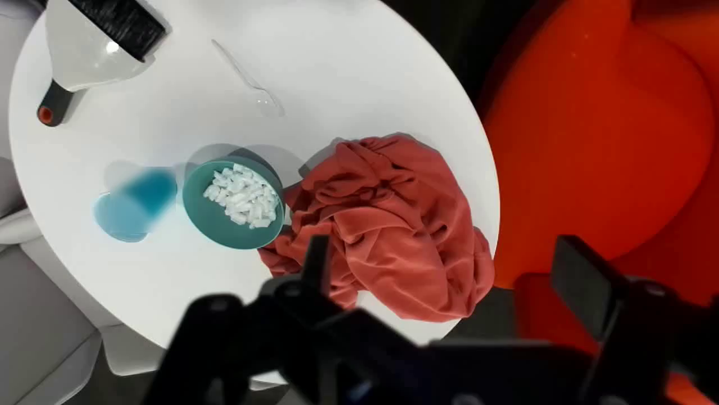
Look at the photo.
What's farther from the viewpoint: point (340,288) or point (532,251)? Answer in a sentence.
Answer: Given point (340,288) and point (532,251), the farther one from the lens is point (532,251).
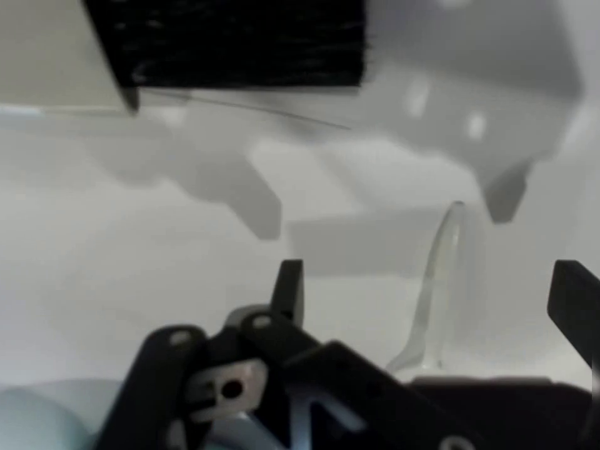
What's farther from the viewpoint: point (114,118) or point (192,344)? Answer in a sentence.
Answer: Given point (114,118) and point (192,344), the farther one from the lens is point (114,118).
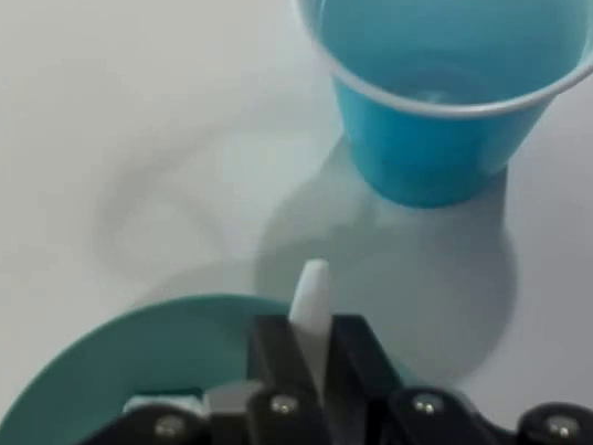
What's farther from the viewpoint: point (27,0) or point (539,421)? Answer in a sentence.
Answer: Given point (27,0) and point (539,421), the farther one from the lens is point (27,0).
